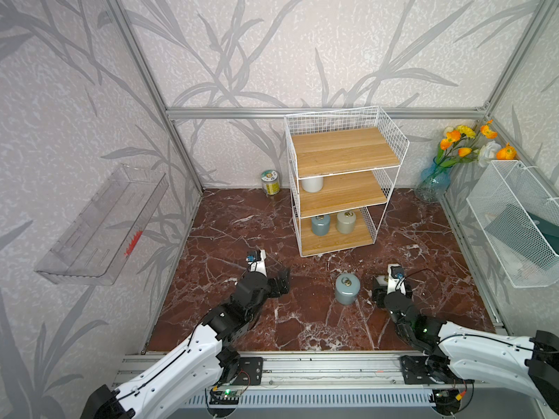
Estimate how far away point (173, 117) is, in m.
0.96
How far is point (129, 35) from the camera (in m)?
0.76
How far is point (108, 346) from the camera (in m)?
0.73
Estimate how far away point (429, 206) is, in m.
1.17
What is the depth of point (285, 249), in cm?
102.1
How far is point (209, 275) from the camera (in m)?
0.95
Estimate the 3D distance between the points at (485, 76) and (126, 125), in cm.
118.9
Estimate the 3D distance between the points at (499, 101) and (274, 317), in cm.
108.6
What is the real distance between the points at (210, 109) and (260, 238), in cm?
53.1
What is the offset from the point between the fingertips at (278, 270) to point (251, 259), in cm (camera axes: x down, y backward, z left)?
-6.0, 12.3, 5.9
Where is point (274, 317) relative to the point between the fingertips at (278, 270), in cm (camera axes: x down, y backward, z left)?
16.4, -3.4, 1.8
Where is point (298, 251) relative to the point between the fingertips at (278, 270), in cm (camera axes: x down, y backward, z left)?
-3.2, -18.1, -5.4
